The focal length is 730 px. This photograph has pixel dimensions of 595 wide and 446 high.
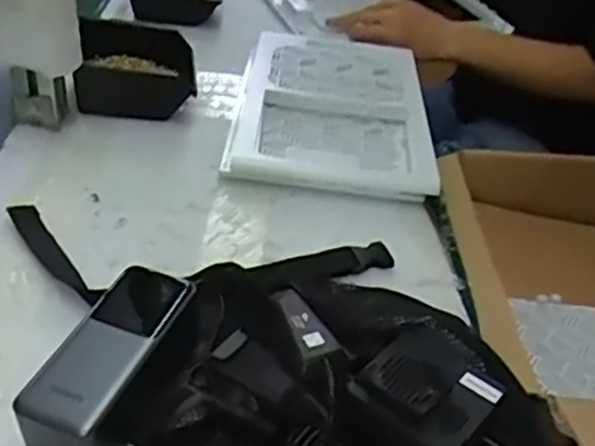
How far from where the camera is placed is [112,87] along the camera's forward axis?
30.45 inches

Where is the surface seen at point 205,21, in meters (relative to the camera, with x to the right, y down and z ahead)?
(-0.137, -0.300, 1.075)

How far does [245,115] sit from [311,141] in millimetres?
78

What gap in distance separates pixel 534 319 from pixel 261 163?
325mm

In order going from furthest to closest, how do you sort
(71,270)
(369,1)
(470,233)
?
(369,1) > (470,233) > (71,270)

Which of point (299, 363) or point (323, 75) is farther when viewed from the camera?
point (323, 75)

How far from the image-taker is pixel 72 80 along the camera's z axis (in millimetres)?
761

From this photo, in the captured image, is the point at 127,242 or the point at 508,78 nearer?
the point at 127,242

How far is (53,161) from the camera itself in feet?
2.267

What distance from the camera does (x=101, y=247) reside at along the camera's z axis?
0.603 meters

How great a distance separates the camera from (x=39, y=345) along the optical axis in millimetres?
502

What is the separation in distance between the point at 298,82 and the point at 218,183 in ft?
0.934

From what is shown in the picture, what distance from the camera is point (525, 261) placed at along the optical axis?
119.8cm

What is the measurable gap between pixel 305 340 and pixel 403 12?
0.762m

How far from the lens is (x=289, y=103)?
874 mm

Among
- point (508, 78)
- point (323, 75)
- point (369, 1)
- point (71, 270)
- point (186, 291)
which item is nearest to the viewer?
point (186, 291)

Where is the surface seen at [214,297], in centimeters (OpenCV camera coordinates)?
(-6.1, 5.5, 53.3)

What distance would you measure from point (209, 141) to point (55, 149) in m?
0.162

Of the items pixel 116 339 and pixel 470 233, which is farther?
pixel 470 233

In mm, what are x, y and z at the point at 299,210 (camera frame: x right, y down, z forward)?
(2, -12, 692)

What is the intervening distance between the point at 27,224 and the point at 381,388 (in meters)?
0.337

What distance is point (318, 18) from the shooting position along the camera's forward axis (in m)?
1.132

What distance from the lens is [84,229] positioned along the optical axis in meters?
0.617
